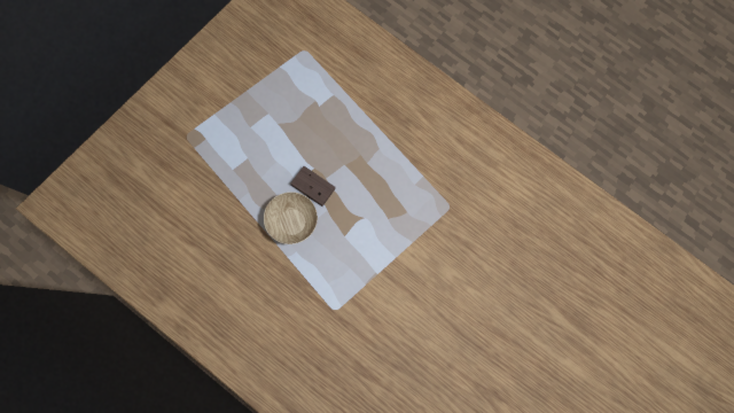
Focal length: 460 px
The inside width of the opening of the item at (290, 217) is 8.9 cm.
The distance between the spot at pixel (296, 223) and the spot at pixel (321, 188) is 7.6 cm.
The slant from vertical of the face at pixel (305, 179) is 89 degrees.
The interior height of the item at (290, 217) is 3.8 cm.
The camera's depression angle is 76 degrees.
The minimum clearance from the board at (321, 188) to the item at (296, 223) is 1.8 cm.
